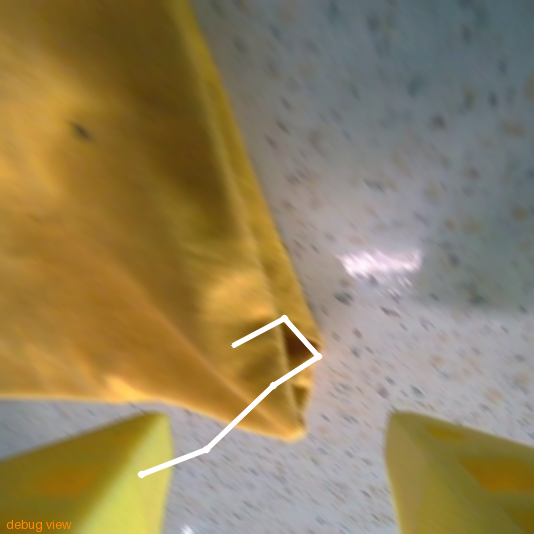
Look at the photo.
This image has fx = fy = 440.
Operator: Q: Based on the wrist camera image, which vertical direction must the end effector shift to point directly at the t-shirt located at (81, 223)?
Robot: up
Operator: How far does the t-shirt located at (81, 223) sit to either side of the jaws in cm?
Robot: left by 5.1 centimetres
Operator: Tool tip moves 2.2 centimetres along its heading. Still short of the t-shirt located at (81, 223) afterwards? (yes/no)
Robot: yes
